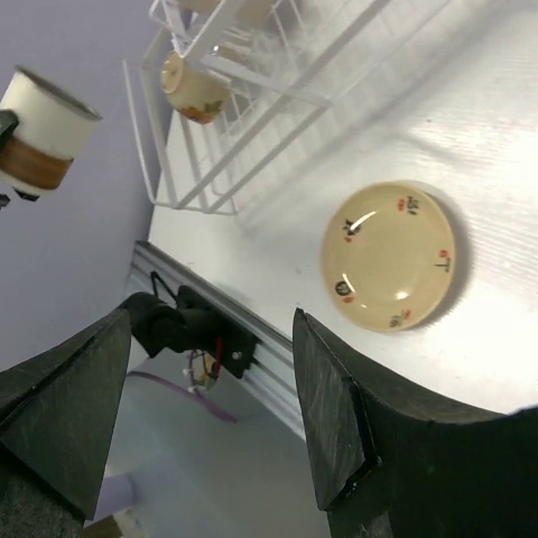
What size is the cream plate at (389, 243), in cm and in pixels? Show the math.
Real span ≈ 15.0 cm
Edges: (388, 183), (388, 331)
Span in the image = 331 - 183 = 148 px
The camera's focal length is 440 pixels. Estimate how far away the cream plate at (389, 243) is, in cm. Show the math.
Distance from the camera = focal length * real span / span in the image = 440 * 15.0 / 148 = 44.6 cm
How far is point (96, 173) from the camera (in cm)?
80.4
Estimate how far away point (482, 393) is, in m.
0.382
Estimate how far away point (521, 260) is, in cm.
36.1
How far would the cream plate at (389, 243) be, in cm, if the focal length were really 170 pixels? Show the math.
Distance from the camera = focal length * real span / span in the image = 170 * 15.0 / 148 = 17.2 cm
